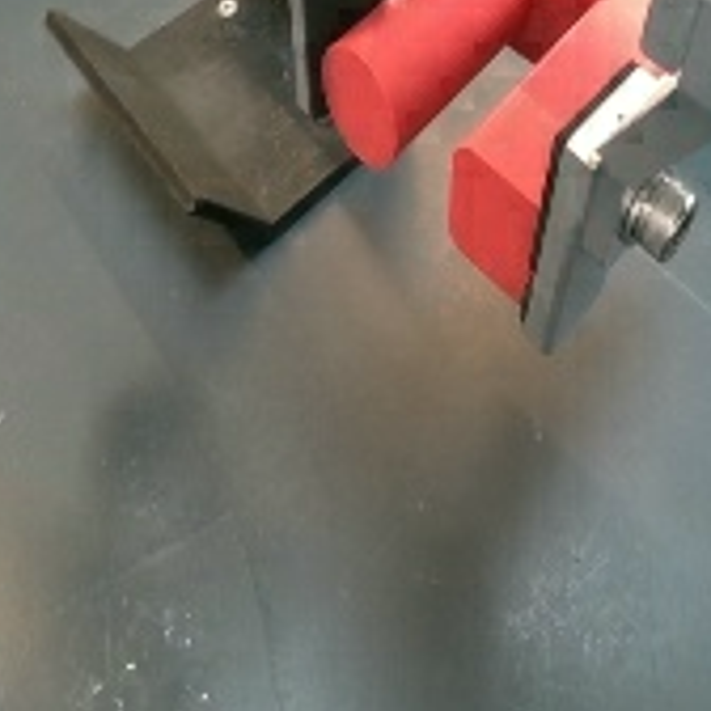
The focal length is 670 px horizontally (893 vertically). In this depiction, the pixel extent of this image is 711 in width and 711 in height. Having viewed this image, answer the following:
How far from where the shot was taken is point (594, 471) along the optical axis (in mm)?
216

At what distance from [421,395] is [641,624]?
0.09 meters

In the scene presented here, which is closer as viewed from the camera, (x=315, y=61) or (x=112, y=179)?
(x=315, y=61)

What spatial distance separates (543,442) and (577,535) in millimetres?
26

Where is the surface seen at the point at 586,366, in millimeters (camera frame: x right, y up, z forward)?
(82, -3, 233)

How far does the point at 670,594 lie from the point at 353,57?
0.492ft

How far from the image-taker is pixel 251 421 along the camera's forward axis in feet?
0.77

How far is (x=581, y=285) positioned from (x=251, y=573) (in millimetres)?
131

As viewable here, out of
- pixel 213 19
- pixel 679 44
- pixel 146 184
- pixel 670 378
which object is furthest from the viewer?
pixel 213 19

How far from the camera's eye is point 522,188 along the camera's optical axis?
131mm

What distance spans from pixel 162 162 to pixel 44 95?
0.12m

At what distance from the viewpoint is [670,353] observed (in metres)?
0.23

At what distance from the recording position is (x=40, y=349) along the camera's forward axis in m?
0.26

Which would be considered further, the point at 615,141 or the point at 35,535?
the point at 35,535

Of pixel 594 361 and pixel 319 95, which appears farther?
pixel 594 361

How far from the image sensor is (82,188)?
0.29 meters

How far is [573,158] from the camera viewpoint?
108 mm

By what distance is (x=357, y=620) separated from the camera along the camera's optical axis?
0.20 m

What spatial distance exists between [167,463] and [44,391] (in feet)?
0.18

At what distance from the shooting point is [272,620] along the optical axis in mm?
206

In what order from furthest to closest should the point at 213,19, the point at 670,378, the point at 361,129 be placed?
the point at 213,19 > the point at 670,378 > the point at 361,129

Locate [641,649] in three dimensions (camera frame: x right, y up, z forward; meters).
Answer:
(0.084, -0.065, 0.191)

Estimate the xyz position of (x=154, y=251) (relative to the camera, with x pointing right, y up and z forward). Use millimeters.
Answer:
(-81, 32, 273)
